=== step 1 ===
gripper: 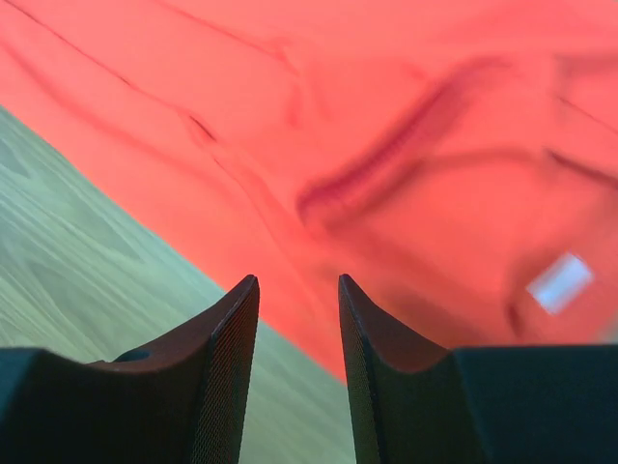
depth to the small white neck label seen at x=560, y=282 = 19 cm
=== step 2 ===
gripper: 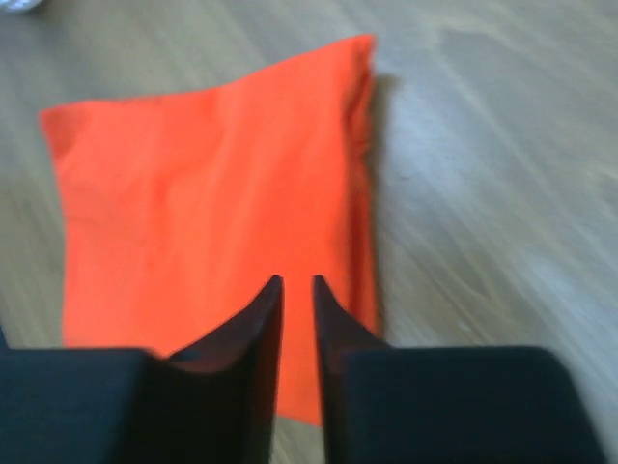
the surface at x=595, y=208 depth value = 17 cm
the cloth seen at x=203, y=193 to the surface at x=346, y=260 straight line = 11 cm
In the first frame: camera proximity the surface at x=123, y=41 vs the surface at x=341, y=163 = the surface at x=341, y=163
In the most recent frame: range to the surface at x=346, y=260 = 21 cm
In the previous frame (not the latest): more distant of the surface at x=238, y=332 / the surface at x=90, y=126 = the surface at x=90, y=126
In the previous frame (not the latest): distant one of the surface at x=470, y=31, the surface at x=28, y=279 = the surface at x=28, y=279
